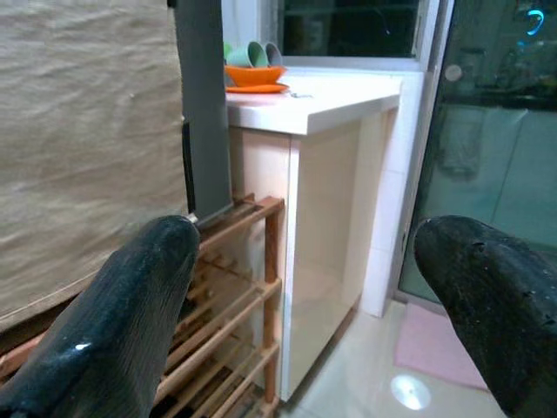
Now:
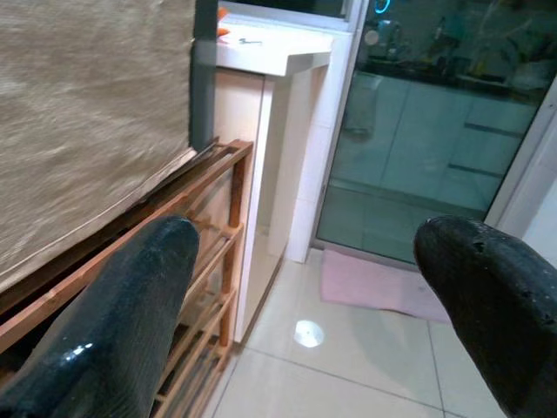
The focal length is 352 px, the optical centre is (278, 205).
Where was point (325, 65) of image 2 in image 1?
[395, 108]
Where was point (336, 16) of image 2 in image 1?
[406, 56]
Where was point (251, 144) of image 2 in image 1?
[280, 201]
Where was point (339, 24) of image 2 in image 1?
[410, 65]
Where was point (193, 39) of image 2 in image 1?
[184, 118]
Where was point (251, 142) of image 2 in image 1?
[281, 199]
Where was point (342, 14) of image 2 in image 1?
[412, 54]
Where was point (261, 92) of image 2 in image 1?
[288, 151]
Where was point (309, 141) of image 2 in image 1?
[380, 187]
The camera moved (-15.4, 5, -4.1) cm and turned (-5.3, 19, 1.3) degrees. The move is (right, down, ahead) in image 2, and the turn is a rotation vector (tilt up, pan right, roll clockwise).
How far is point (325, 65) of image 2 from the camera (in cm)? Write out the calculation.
Same point in image 1: (395, 108)
Lens distortion: small
Corrected for the turn = (395, 108) rotated by (5.3, -19, -1.3) degrees = (273, 76)
Shift in x = 273 - 325 = -52 px
Pixels from centre = 273 - 278 = -5 px
Depth = (focal length * move right - pixels from centre * move ahead) / shift = (352 * (-15.4) - (-5) * (-4.1)) / (-52) = (-5420.8 - 20.5) / (-52) = -5441.3 / (-52) = 104.6 cm
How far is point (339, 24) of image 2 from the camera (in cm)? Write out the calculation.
Same point in image 1: (410, 65)
Lens distortion: small
Corrected for the turn = (410, 65) rotated by (5.3, -19, -1.3) degrees = (287, 34)
Shift in x = 287 - 339 = -52 px
Pixels from centre = 287 - 278 = 9 px
Depth = (focal length * move right - pixels from centre * move ahead) / shift = (352 * (-15.4) - 9 * (-4.1)) / (-52) = (-5420.8 - (-36.9)) / (-52) = -5383.9 / (-52) = 103.5 cm
